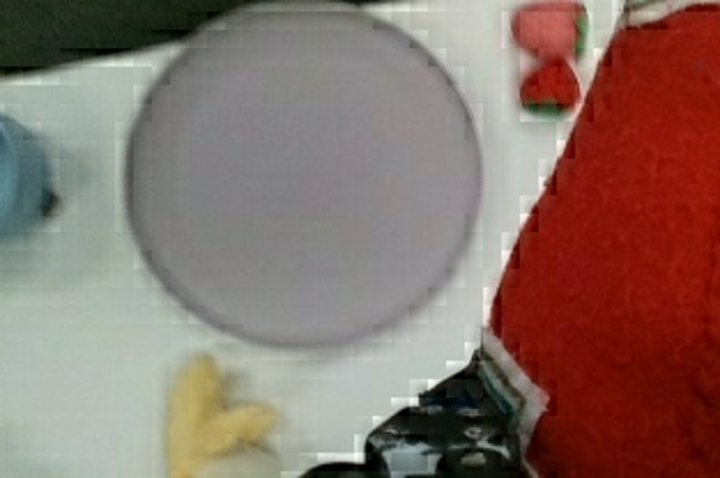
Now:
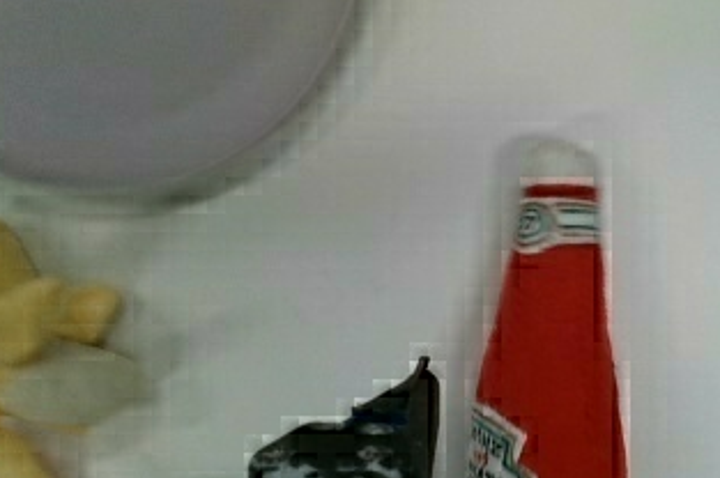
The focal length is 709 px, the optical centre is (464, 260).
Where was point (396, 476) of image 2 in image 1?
on the gripper
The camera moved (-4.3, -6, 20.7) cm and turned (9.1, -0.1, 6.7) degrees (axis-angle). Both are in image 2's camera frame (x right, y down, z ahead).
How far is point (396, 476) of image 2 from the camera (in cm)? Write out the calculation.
Same point in image 1: it moves with the camera, so can't triangulate
Depth ≈ 10.9 cm
